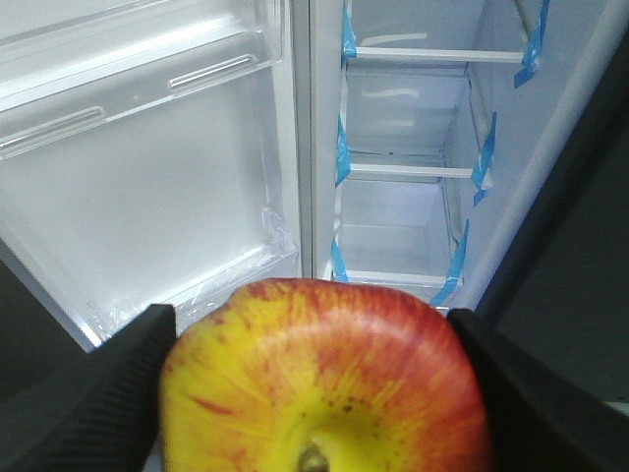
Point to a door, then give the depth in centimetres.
(148, 197), 50 cm
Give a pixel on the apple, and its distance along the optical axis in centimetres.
(324, 344), 9 cm
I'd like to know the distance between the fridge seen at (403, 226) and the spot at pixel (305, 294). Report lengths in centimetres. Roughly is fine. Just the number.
114
